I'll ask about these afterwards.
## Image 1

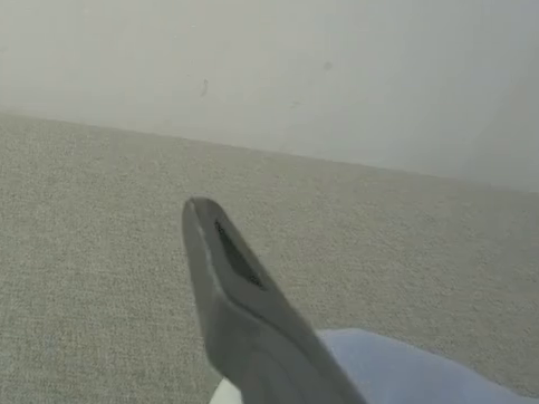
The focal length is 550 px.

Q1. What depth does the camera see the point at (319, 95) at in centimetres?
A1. I'd say 63.1 centimetres.

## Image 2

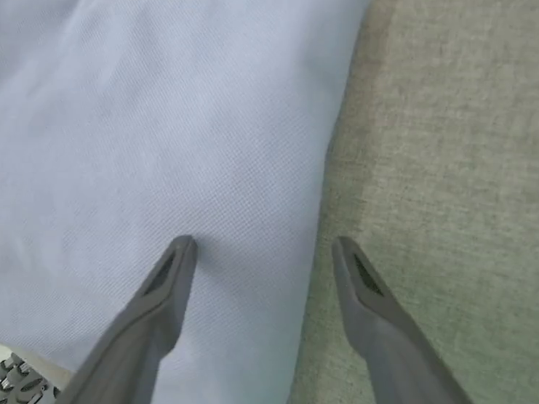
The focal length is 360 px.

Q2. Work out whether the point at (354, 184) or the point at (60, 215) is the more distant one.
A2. The point at (60, 215), by depth.

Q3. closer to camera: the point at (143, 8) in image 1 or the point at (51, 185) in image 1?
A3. The point at (51, 185) in image 1 is in front.

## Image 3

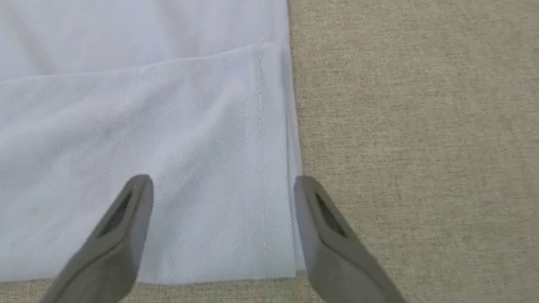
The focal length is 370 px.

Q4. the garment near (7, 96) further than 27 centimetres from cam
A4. No

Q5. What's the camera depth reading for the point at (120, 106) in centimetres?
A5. Somewhere near 18.7 centimetres.

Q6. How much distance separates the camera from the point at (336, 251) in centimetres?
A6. Roughly 8.3 centimetres.

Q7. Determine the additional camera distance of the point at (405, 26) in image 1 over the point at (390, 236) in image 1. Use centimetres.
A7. That's about 22.6 centimetres.

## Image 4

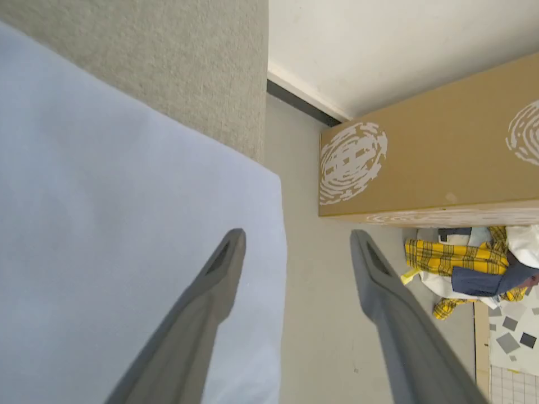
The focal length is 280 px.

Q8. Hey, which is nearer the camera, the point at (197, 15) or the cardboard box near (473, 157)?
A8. Closer: the point at (197, 15)

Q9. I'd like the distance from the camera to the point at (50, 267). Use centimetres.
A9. About 11.6 centimetres.

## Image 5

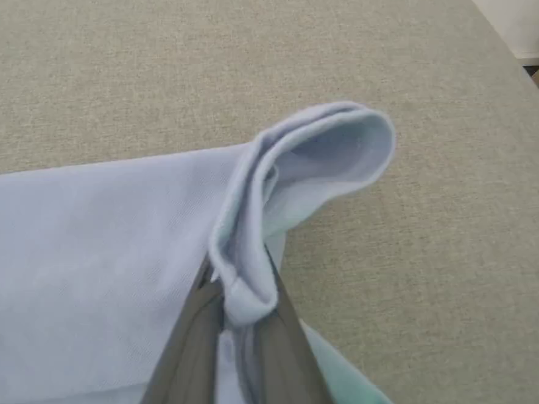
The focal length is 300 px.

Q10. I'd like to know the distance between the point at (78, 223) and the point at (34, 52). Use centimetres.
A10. The distance is about 14.7 centimetres.

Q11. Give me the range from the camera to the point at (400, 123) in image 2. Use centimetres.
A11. Around 10.8 centimetres.

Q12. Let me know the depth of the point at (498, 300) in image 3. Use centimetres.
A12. The camera is 16.8 centimetres from the point at (498, 300) in image 3.

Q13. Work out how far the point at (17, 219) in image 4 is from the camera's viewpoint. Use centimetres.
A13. Its depth is about 11.0 centimetres.

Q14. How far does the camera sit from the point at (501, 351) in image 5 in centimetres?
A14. It's roughly 15.1 centimetres from the lens.

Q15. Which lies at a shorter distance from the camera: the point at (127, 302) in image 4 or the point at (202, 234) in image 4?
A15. The point at (127, 302) in image 4, by the look of it.

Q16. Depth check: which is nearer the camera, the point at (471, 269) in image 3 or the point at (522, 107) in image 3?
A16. The point at (471, 269) in image 3 is closest.

